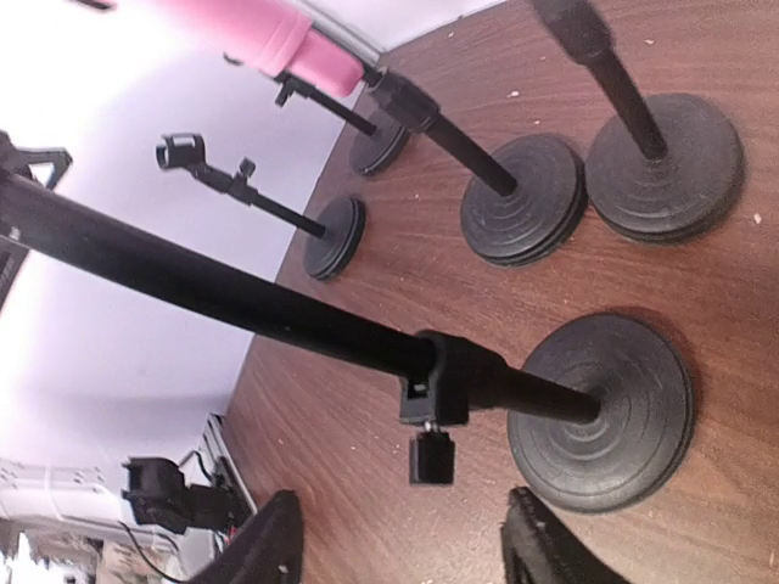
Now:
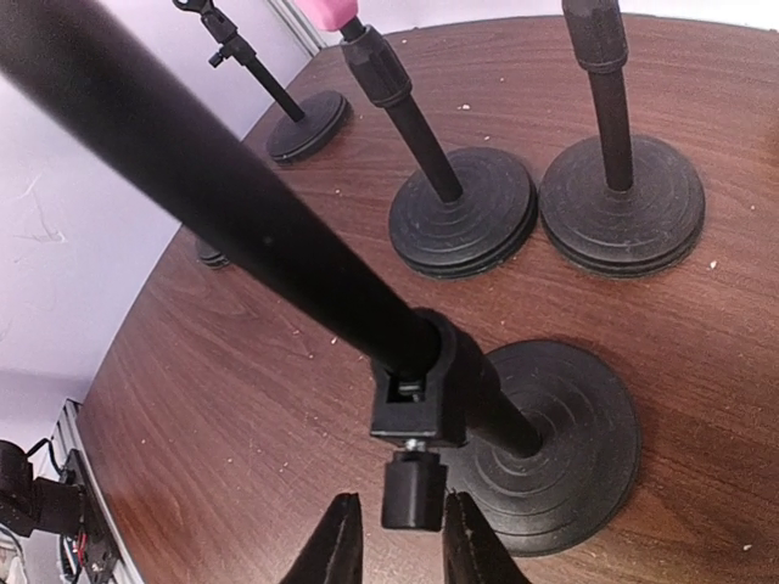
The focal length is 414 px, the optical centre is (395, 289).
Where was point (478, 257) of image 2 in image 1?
[538, 243]
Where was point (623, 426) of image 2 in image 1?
[669, 392]
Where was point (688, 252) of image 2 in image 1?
[731, 210]
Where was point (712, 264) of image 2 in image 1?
[757, 219]
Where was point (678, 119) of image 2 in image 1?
[712, 66]
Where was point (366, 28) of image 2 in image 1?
[382, 72]
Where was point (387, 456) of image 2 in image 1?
[478, 431]
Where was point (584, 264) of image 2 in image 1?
[632, 237]
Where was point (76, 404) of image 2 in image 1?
[218, 417]
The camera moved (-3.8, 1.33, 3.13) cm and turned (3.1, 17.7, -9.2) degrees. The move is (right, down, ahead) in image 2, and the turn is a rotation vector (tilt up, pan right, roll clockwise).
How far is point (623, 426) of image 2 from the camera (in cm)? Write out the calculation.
Same point in image 1: (669, 392)
Lens distortion: too large to triangulate
Depth by eye: about 16.3 cm
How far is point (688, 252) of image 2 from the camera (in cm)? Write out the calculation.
Same point in image 1: (731, 210)
Lens distortion: too large to triangulate
Depth by eye: about 19.4 cm
